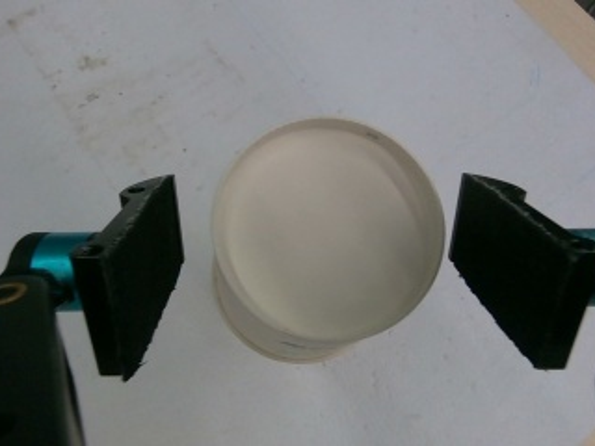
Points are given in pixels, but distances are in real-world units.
Operator: Tell me how far it is between pixel (43, 318) and pixel (108, 45).
Robot: 311 mm
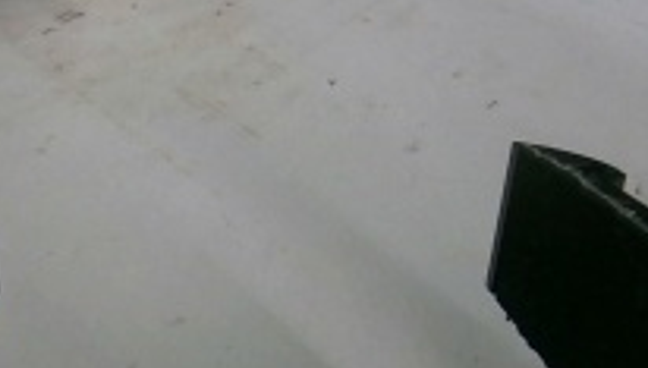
Operator: Tell me how far it is between pixel (583, 243) and pixel (95, 325).
Robot: 89 mm
